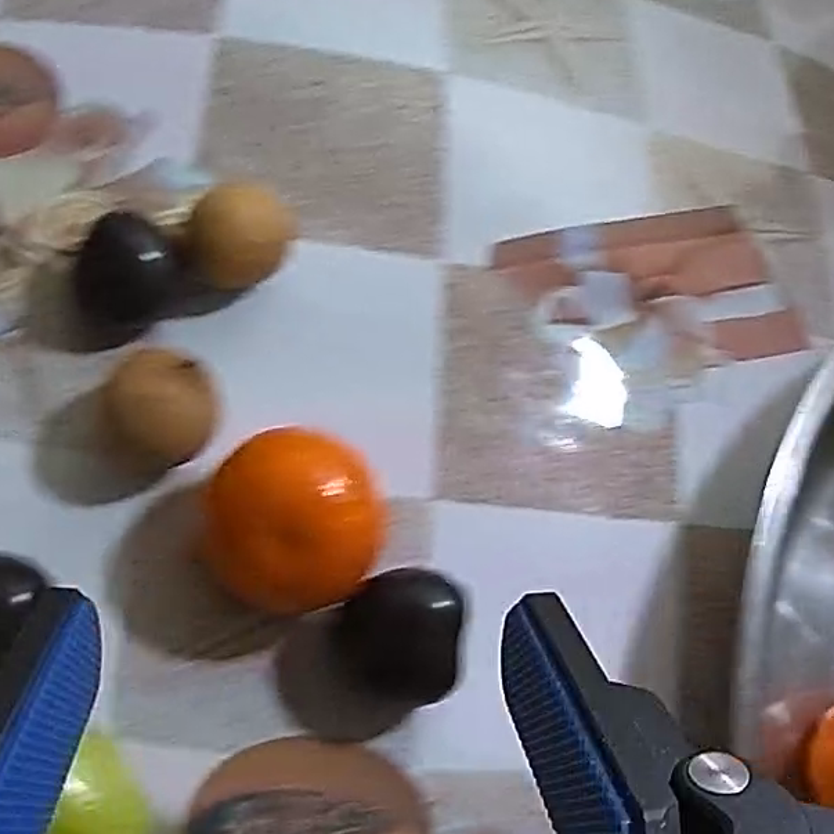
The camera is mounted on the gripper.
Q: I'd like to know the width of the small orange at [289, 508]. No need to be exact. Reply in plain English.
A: 4 centimetres, roughly.
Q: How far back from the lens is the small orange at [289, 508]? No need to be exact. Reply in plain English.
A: Maybe 16 centimetres.
